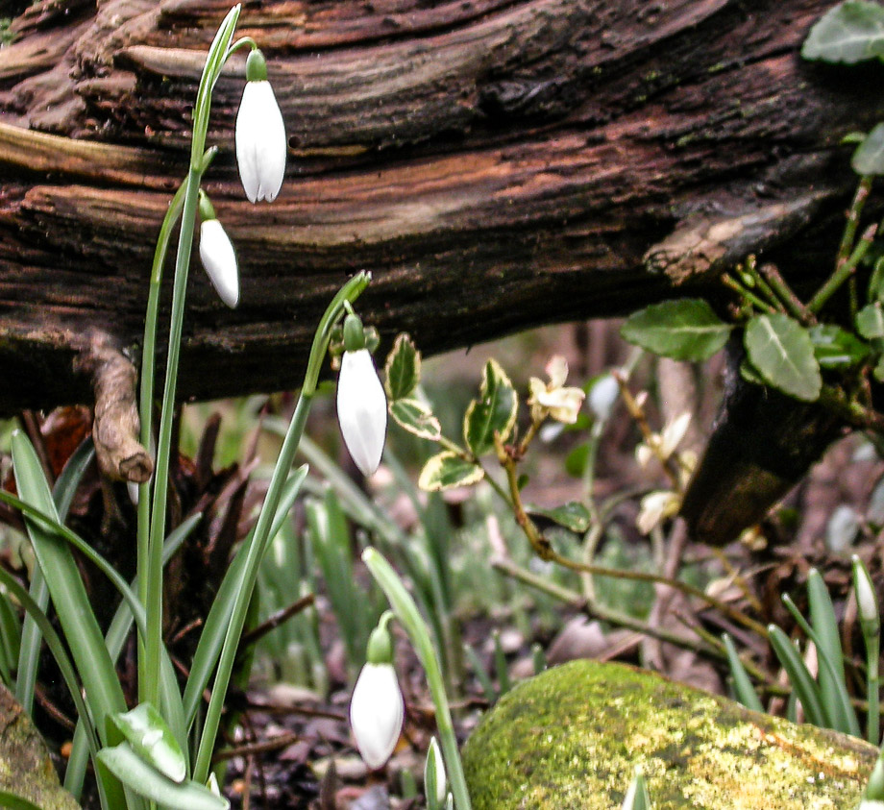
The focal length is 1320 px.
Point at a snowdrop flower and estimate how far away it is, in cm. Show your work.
Position in the image: (360, 400)
Opposite edges: (351, 313), (368, 475)
Size in the image = √((368 − 351)² + (475 − 313)²) = 163 px
Real size ≈ 3.0 cm
Distance = focal length × real size / size in the image = 1320 × 3.0 / 163 = 24.3 cm
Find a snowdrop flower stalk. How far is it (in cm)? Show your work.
Position in the image: (871, 643)
Opposite edges: (855, 554), (882, 808)
Size in the image = √((882 − 855)² + (808 − 554)²) = 255 px
Real size ≈ 6.2 cm
Distance = focal length × real size / size in the image = 1320 × 6.2 / 255 = 32.1 cm
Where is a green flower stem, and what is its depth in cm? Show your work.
Position in the image: (149, 403)
Opposite edges: (141, 699), (184, 184)
Size in the image = √((184 − 141)² + (699 − 184)²) = 517 px
Real size ≈ 10.9 cm
Distance = focal length × real size / size in the image = 1320 × 10.9 / 517 = 27.8 cm
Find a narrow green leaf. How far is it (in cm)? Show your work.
Position in the image: (66, 592)
Opposite edges: (14, 433), (104, 739)
Size in the image = √((104 − 14)² + (739 − 433)²) = 319 px
Real size ≈ 6.8 cm
Distance = focal length × real size / size in the image = 1320 × 6.8 / 319 = 28.1 cm
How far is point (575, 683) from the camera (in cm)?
31.5
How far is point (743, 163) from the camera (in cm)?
34.1
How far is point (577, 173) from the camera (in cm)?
33.7
